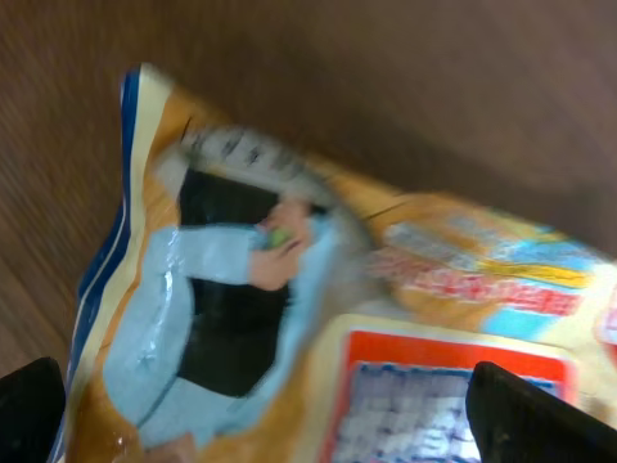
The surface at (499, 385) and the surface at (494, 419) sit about 0.8cm from each other.
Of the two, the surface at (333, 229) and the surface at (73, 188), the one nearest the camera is the surface at (333, 229).
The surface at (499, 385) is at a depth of 8.8cm.
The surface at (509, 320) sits 12.6cm from the camera.
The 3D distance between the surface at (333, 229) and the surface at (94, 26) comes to 13.7cm.
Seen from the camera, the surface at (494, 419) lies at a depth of 8.9cm.
